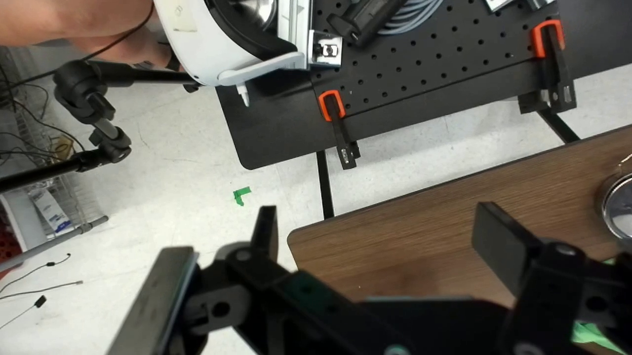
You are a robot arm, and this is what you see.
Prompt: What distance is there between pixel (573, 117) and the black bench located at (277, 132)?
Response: They're about 1.092 m apart.

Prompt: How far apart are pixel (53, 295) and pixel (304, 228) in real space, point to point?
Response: I get 1.782 m.

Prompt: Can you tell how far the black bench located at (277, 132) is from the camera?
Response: Depth: 0.570 m.

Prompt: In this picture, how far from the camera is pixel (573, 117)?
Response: The camera is 1.180 m from pixel (573, 117).

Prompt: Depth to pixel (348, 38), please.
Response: Somewhere near 0.481 m.

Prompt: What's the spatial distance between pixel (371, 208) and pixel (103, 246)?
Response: Estimated: 1.531 m.

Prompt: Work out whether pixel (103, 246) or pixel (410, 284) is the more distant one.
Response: Probably pixel (103, 246).

